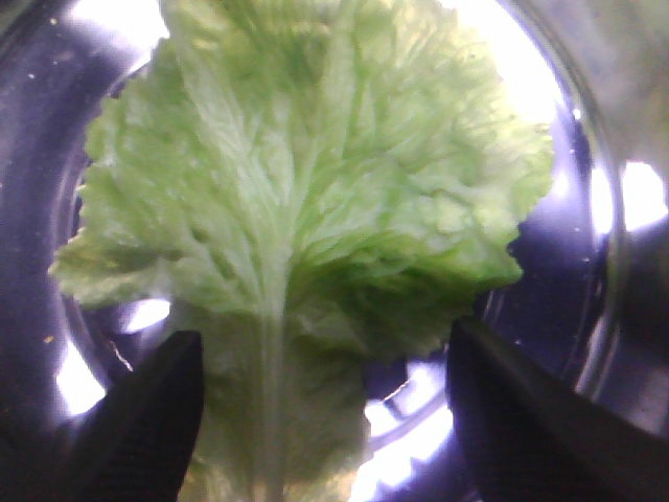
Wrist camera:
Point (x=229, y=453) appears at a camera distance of 12.0 cm.
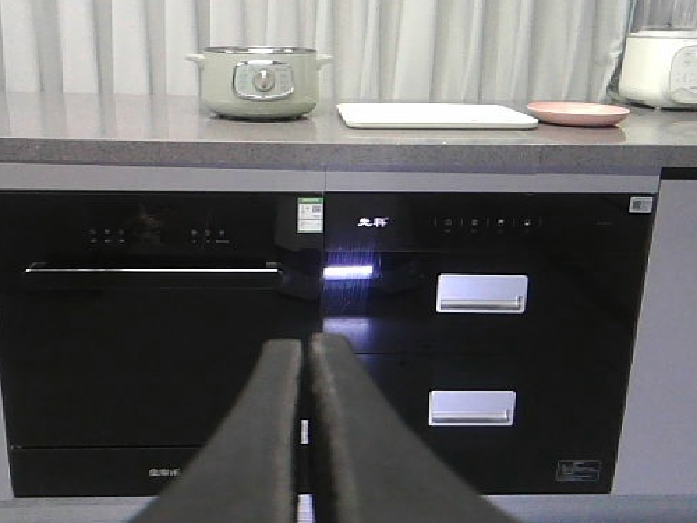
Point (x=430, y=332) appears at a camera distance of 132.2 cm.
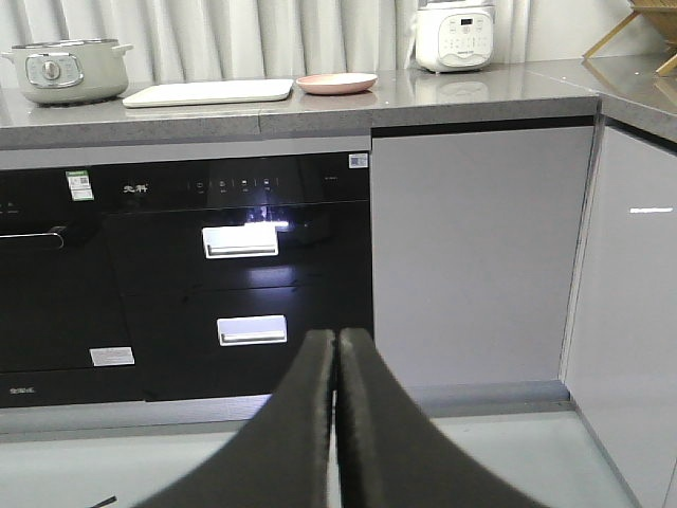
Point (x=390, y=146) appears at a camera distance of 110.2 cm.
